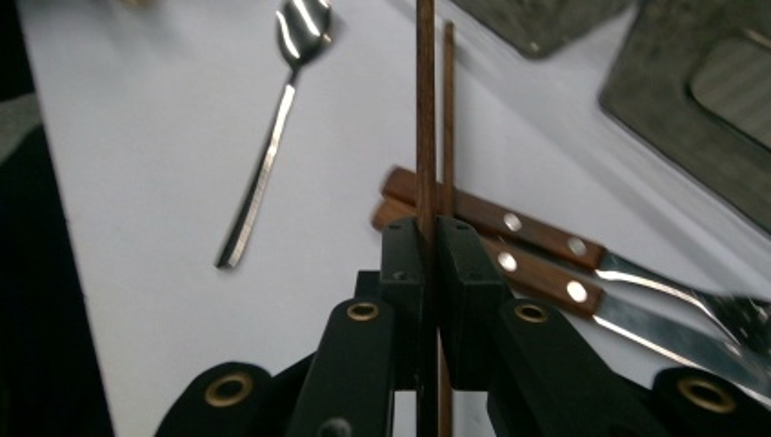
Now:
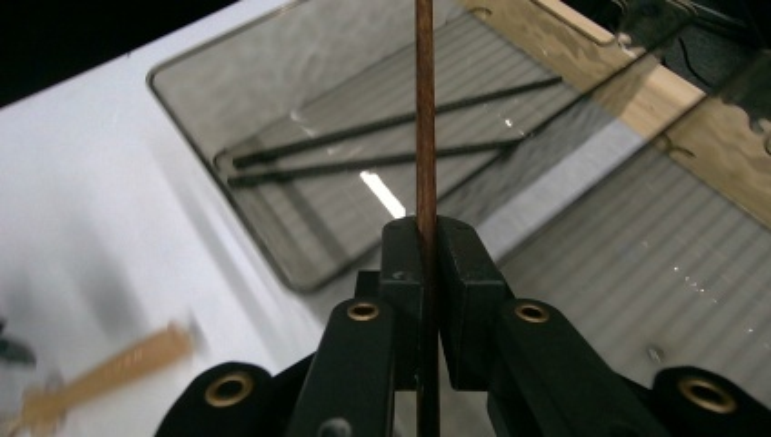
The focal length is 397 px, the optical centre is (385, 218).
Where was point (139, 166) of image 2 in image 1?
out of view
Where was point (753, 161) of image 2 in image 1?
out of view
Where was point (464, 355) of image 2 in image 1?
on the gripper
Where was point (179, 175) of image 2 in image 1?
out of view
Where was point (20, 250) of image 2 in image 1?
out of view
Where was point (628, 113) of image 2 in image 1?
out of view
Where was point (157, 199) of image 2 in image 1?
out of view
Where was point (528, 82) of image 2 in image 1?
out of view
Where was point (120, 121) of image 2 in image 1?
out of view
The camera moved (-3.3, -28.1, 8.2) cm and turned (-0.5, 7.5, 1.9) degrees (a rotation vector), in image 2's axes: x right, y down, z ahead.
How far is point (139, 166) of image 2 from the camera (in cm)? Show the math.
Match in image 1: out of view, so can't triangulate
Depth by eye: about 27.4 cm
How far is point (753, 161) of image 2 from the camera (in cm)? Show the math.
Match in image 1: out of view, so can't triangulate
Depth by eye: about 23.1 cm
